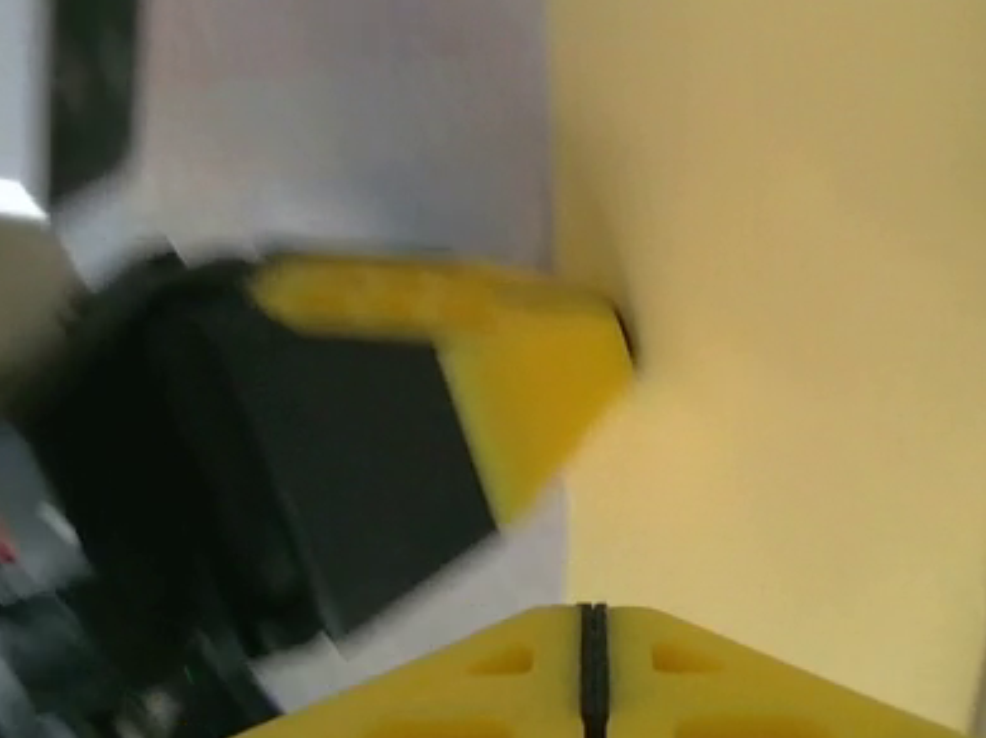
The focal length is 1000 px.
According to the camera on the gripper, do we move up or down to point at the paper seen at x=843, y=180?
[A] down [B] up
B
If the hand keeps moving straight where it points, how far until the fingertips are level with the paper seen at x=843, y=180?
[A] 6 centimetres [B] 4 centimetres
A
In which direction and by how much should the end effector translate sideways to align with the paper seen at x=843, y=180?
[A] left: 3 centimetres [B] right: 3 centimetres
B
